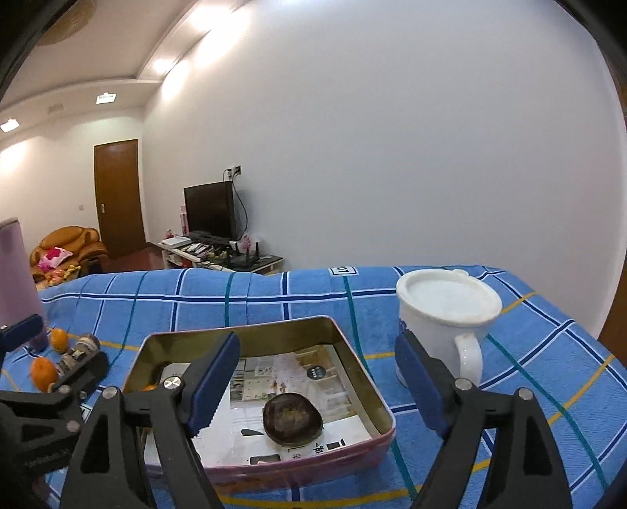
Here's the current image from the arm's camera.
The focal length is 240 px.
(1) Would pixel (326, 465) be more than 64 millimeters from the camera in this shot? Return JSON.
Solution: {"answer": true}
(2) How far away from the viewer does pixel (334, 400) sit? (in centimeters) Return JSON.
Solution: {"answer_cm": 19.3}
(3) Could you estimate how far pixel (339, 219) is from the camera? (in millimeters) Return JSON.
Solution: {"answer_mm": 1293}
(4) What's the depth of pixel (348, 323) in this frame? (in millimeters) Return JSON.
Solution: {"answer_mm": 275}
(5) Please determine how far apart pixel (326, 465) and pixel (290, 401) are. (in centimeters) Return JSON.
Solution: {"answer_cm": 6.1}
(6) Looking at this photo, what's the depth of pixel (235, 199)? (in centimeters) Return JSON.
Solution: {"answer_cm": 170.3}
